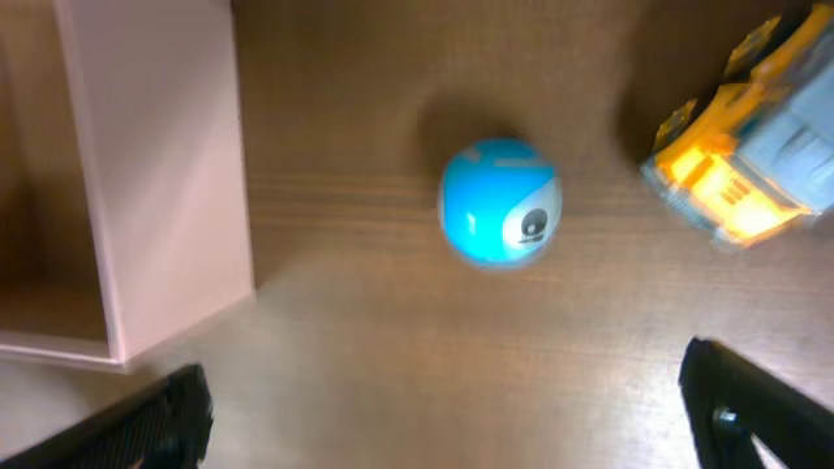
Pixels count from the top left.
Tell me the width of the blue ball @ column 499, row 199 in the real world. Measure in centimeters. 5.5 cm
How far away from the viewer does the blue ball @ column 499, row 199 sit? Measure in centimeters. 18.1 cm
